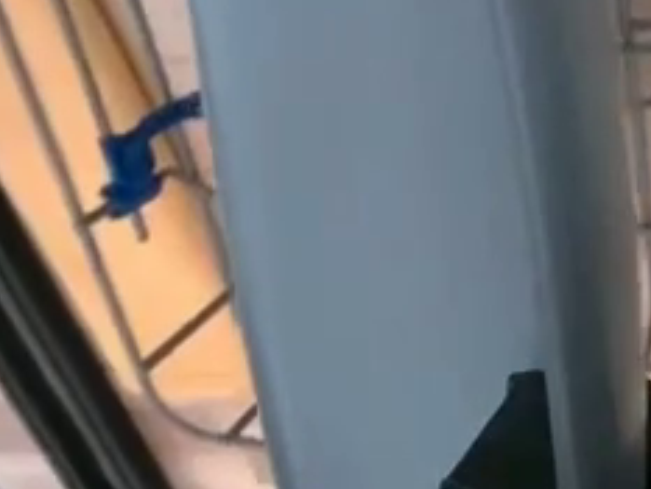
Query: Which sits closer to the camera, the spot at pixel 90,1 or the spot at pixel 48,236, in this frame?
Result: The spot at pixel 90,1
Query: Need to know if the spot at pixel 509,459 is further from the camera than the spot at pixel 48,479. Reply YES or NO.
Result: NO
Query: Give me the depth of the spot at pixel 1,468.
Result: Approximately 70.7 cm
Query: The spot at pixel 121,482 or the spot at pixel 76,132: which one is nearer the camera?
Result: The spot at pixel 76,132
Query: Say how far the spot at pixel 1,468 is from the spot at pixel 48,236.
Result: Approximately 25.9 cm
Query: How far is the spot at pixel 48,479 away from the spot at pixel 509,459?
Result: Approximately 65.4 cm
